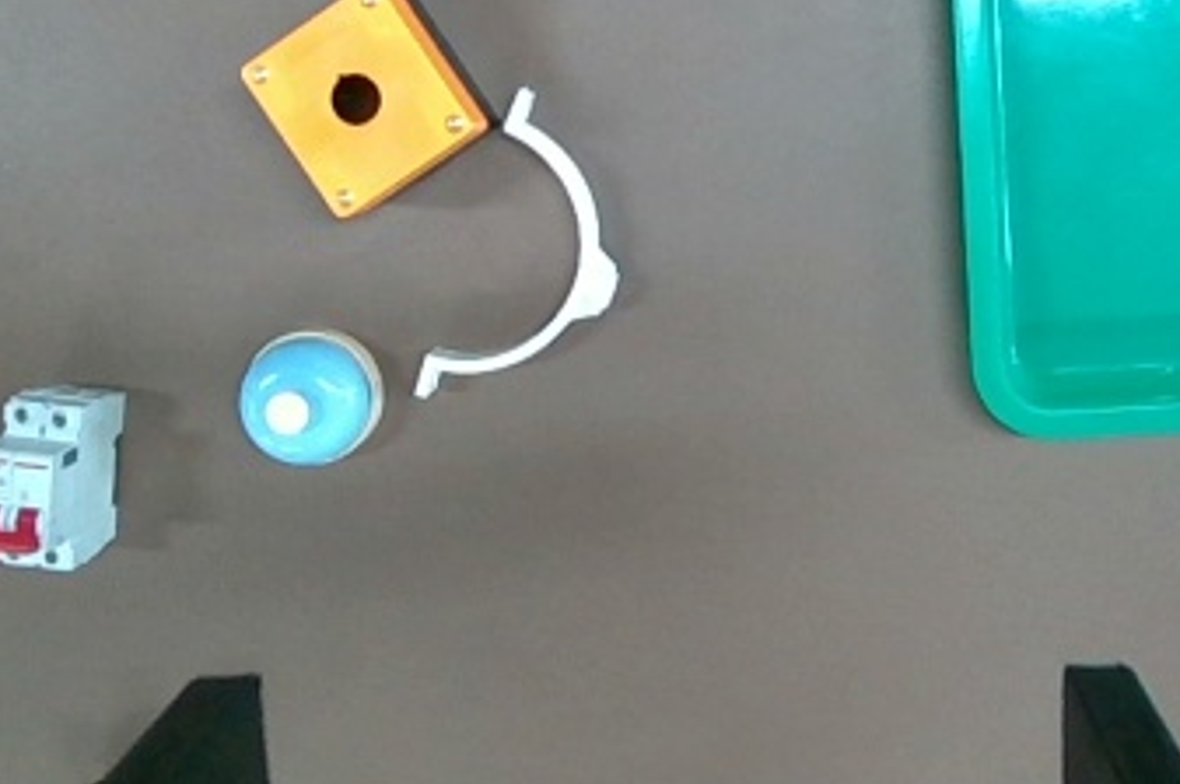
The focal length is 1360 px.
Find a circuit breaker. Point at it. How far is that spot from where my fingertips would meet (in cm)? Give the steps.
Where the fingertips would meet: at (664, 694), depth ≈ 16.4 cm
Circuit breaker: at (47, 481), depth ≈ 59.2 cm
Forward = object depth - fingertip depth = 59.2 - 16.4 = 42.8 cm
Right of the fingertips ≈ -30.0 cm
Down from the fingertips ≈ 6.3 cm
Distance = sqrt(forward^2 + right^2 + down^2) = sqrt(42.8^2 + (-30.0)^2 + 6.3^2) = 52.6 cm
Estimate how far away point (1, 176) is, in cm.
64.5
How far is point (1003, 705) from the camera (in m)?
0.66
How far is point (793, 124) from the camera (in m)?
0.64
